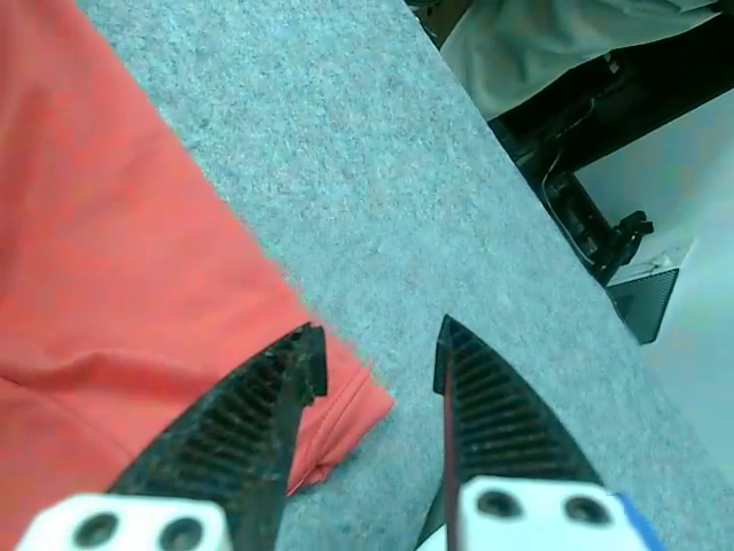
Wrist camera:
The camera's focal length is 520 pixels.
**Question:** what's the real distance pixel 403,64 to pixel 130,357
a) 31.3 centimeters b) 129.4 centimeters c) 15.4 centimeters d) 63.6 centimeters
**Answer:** a

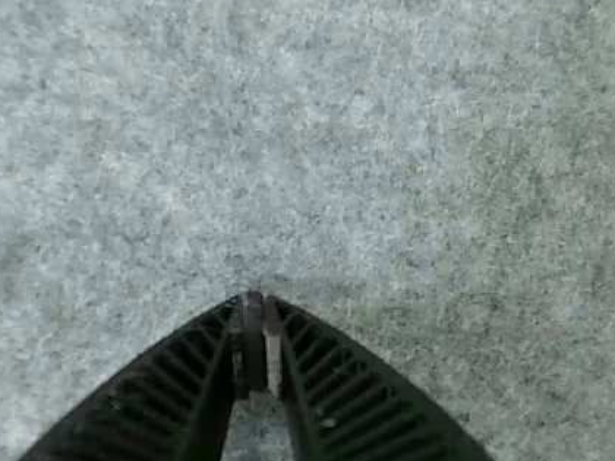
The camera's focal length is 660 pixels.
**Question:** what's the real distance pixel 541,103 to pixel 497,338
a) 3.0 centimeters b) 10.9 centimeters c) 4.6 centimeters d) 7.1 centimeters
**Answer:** c

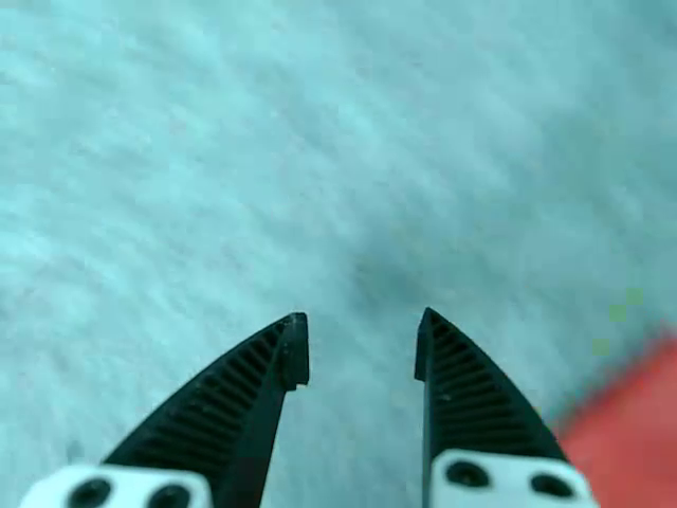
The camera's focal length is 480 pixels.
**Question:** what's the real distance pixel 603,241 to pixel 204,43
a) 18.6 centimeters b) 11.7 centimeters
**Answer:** b

